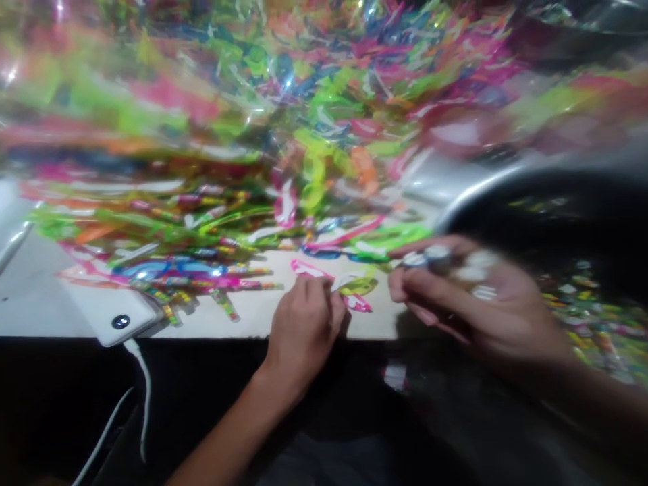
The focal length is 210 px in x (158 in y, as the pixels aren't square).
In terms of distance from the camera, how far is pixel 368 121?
0.469m

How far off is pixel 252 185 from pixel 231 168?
37 millimetres

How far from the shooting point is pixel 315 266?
32.1 centimetres

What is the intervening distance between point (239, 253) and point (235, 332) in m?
0.139

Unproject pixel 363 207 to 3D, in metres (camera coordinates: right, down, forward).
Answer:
(0.059, -0.075, 0.352)

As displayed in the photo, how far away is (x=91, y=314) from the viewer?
0.216 metres

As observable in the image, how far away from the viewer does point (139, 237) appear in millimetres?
225

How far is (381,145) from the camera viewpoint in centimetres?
44.9

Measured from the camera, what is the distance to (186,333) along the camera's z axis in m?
0.255

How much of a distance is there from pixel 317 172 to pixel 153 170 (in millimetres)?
205

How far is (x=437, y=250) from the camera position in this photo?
0.503 feet

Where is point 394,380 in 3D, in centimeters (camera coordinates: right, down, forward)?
(18.0, 47.6, 58.4)

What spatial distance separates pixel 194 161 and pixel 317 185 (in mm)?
161

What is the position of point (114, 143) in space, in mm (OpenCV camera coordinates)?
(-211, -133, 188)

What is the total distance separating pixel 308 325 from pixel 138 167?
29.2cm

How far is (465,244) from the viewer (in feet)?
0.520

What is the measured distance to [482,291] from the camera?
0.153 metres
